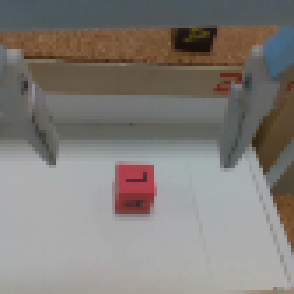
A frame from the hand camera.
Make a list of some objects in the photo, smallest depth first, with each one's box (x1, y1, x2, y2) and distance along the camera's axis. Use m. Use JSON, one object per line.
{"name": "red letter cube", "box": [116, 164, 158, 214], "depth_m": 0.336}
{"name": "black cube", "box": [172, 28, 217, 52], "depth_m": 0.336}

